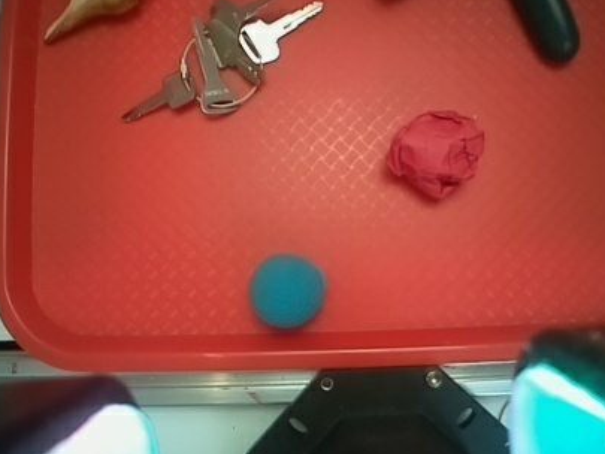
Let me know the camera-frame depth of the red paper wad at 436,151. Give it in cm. Around 25.1 cm.
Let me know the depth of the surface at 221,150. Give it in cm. Around 29.9 cm.
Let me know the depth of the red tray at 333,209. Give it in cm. Around 29.2 cm.
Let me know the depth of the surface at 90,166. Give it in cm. Around 30.2 cm.
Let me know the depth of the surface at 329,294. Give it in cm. Around 28.8 cm.
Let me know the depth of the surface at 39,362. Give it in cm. Around 29.4 cm.
